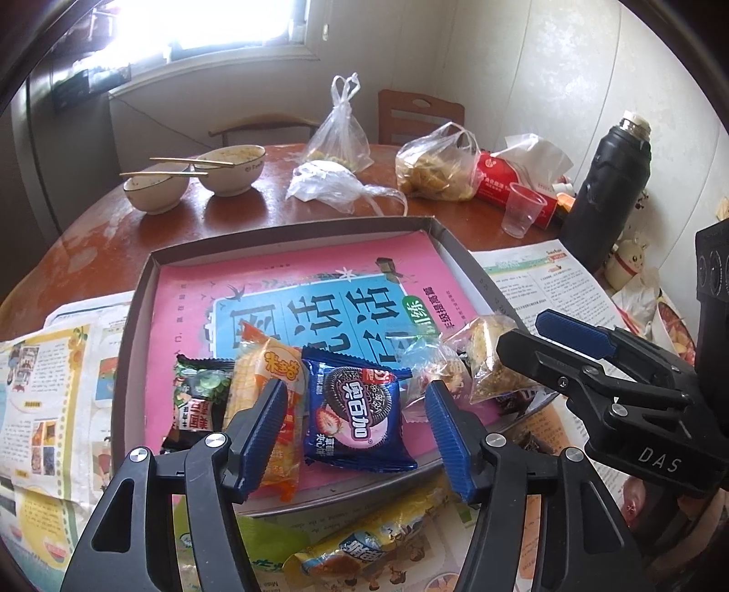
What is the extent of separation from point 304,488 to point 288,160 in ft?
1.840

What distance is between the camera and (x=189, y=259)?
0.241m

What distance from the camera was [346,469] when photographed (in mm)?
155

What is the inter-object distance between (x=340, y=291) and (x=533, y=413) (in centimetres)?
19.0

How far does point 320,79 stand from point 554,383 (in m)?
1.360

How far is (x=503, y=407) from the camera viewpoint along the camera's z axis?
0.177 meters

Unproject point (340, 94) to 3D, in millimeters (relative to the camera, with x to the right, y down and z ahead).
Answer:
(-33, -382, 386)

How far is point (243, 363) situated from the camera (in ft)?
0.517

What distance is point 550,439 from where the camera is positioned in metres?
0.184

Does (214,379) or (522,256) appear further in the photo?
(522,256)

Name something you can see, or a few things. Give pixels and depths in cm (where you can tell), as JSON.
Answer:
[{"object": "black flask", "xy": [606, 191]}, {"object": "orange corn packet", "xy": [267, 374]}, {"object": "blue cookie packet", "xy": [353, 407], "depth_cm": 15.7}, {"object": "grey tray", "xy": [292, 230], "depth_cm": 26.8}, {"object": "dark green packet", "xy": [198, 401], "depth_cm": 14.0}]

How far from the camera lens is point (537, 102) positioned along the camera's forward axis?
25.38 inches

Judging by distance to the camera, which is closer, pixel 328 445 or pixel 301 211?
pixel 328 445

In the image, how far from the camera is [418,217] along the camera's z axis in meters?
0.302

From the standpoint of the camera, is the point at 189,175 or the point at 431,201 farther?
the point at 431,201

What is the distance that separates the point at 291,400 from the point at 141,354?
133 millimetres

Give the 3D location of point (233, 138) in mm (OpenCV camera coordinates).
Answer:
(-558, -768, 984)

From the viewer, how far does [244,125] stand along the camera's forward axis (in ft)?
3.137
